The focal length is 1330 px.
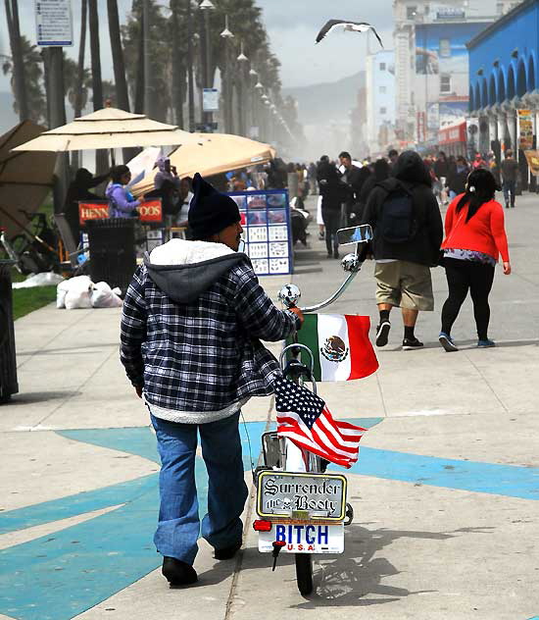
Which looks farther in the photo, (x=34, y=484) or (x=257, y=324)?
(x=34, y=484)

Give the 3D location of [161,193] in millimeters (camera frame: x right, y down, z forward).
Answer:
(-1708, -1832, 20938)

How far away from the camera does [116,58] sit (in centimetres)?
3756

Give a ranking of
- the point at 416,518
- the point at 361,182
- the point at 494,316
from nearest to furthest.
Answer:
the point at 416,518
the point at 494,316
the point at 361,182

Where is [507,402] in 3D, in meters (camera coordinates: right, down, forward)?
(1.57, 0.61, 8.80)

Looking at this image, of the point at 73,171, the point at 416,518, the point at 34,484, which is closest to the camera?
the point at 416,518

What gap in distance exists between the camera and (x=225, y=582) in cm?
518

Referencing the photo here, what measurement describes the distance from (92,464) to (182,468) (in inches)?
101

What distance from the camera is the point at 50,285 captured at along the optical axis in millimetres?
20172

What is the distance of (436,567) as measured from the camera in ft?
17.1

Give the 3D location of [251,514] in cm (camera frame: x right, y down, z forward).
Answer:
(-9, 96, 626)

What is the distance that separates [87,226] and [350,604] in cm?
1319

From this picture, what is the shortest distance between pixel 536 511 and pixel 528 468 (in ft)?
3.01

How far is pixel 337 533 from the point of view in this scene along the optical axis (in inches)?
184

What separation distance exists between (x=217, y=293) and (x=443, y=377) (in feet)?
17.0

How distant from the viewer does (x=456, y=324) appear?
12.8m

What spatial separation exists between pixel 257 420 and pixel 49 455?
1528 millimetres

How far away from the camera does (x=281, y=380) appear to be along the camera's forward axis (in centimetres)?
490

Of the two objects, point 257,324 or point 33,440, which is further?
point 33,440

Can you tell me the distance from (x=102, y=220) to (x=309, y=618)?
13207 millimetres

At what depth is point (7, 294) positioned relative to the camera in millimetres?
9453

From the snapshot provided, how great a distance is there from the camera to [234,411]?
5.12 metres

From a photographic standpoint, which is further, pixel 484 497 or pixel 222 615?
pixel 484 497
